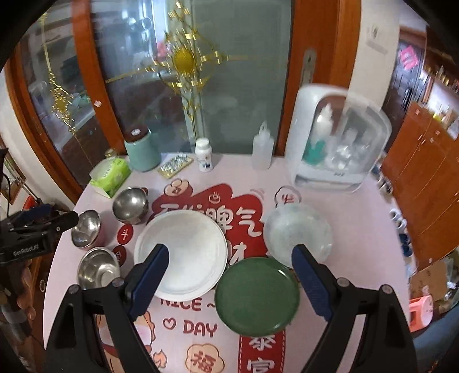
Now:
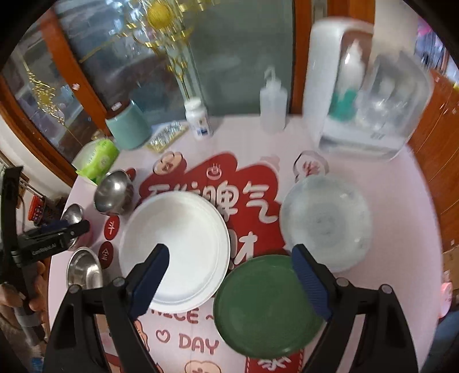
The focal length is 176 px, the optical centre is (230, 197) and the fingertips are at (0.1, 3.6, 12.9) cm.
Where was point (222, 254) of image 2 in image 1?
[220, 257]
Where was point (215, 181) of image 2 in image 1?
[215, 204]
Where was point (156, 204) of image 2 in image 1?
[168, 219]
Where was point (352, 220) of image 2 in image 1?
[317, 236]
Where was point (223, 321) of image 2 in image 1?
[221, 308]
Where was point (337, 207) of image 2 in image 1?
[306, 227]
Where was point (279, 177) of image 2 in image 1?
[263, 204]
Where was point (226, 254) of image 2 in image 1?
[224, 257]
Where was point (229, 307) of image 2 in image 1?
[226, 297]
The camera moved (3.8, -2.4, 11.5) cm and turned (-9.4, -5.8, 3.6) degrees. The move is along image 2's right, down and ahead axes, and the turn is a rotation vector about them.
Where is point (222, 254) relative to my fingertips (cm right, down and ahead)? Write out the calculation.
In image 1: (220, 257)
Lens distortion: small
Corrected for the turn = (220, 257) rotated by (9.4, 5.8, -3.6) degrees = (241, 226)
Disparity in y = 226 - 254 = -28 px
Pixels from centre = 226 - 197 = 29 px
Depth = (focal length · move down - pixels from centre · move ahead) / disparity = (176 · (-2.4) - 29 · 11.5) / (-28) = (-422.4 - 333.5) / (-28) = -755.9 / (-28) = 27.0 cm
Right of the camera ≈ -1.3 cm
Down from the camera ≈ 9.0 cm
From the fingertips = (right, down, depth) - fingertips = (-1.3, 9.0, 27.0) - (0.1, 3.6, 12.9) = (-1.4, 5.4, 14.1) cm
Between the fingers? no
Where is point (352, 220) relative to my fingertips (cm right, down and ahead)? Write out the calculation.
In image 1: (317, 236)
Lens distortion: significant, but it mostly cancels in the depth
Corrected for the turn = (317, 236) rotated by (9.4, 5.8, -3.6) degrees = (340, 202)
Disparity in y = 202 - 220 = -18 px
Pixels from centre = 202 - 197 = 5 px
Depth = (focal length · move down - pixels from centre · move ahead) / disparity = (176 · (-2.4) - 5 · 11.5) / (-18) = (-422.4 - 57.5) / (-18) = -479.9 / (-18) = 26.7 cm
Right of the camera ≈ 22.9 cm
Down from the camera ≈ 4.3 cm
From the fingertips = (right, down, depth) - fingertips = (22.9, 4.3, 26.7) - (0.1, 3.6, 12.9) = (22.8, 0.7, 13.8) cm
Between the fingers? no
